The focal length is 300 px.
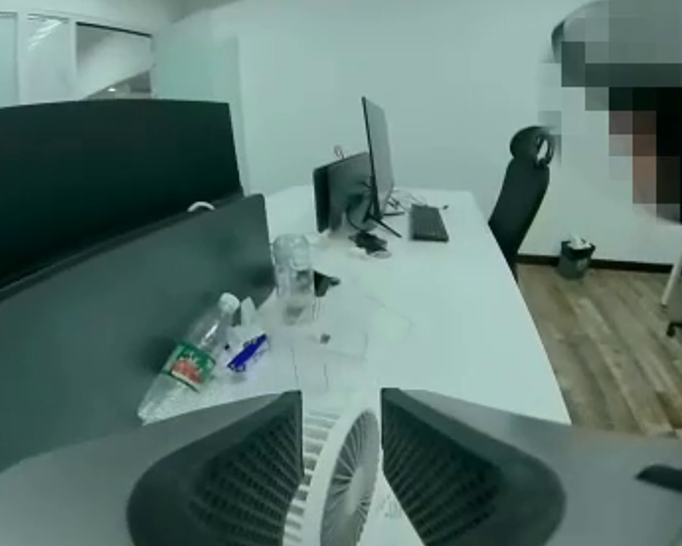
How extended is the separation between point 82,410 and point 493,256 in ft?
3.261

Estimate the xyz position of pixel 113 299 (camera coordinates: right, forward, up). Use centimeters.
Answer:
(-27.2, 30.8, -3.7)

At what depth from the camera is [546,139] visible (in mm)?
957

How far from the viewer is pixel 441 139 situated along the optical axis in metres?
2.227

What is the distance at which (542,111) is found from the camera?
1.897 metres

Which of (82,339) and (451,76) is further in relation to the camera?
(451,76)

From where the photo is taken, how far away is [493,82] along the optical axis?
6.274ft

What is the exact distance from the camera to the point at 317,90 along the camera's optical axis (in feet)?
7.519

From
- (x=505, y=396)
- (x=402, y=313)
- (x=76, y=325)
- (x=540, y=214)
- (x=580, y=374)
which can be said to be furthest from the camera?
(x=540, y=214)

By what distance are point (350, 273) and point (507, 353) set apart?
0.430 metres

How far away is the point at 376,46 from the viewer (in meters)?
2.018

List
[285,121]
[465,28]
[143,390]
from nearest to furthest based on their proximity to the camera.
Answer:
[143,390] → [465,28] → [285,121]

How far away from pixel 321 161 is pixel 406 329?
230.3cm

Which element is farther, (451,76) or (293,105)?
(293,105)

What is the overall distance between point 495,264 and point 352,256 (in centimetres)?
42.1

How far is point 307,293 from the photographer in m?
0.559

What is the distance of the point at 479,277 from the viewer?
738mm

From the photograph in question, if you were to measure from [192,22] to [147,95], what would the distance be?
0.839 m

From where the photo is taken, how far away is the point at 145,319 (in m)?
0.357

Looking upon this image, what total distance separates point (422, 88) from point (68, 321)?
2.570 m

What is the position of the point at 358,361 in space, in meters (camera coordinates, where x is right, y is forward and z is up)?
(0.030, 0.498, -0.150)

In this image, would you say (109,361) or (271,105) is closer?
(109,361)

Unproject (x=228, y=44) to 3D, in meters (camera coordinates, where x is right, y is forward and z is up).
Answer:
(-1.052, 2.200, 2.093)
